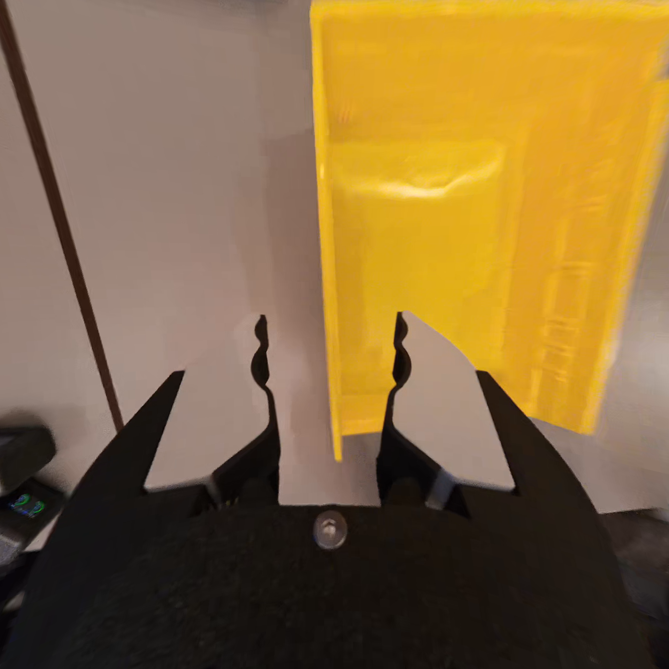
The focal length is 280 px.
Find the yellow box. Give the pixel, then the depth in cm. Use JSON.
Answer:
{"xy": [452, 253], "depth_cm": 28.3}

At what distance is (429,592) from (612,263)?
26.0 cm

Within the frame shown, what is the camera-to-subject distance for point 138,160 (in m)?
0.240

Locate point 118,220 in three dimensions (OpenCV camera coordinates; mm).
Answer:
(-194, -102, 251)

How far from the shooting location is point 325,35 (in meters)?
0.154

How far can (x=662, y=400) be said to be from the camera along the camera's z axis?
359 millimetres

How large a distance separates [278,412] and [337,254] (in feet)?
0.600

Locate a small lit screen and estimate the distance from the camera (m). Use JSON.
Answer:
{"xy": [25, 503], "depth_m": 0.314}

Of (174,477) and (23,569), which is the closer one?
(174,477)

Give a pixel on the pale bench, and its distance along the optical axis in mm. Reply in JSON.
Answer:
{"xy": [174, 217], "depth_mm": 254}

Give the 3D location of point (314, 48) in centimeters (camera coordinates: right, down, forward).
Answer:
(-1.1, -15.5, 15.2)

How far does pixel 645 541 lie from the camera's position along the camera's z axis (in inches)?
20.20

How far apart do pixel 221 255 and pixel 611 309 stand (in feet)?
1.058

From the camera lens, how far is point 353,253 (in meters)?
0.275

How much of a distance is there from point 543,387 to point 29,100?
0.506 metres

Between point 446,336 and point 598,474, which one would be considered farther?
point 598,474

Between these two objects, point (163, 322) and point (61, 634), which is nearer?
point (61, 634)

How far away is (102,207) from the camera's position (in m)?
0.247

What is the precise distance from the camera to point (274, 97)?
236 millimetres

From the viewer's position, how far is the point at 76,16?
0.211 meters
